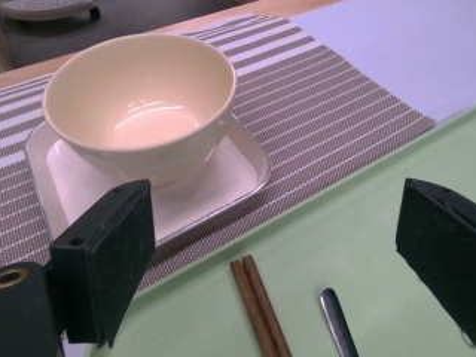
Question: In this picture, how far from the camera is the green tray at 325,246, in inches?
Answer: 8.2 in

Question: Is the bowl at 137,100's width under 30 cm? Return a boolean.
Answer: True

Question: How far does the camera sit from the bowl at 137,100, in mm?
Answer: 258 mm

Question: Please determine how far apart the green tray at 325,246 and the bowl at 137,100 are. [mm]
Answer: 181 mm

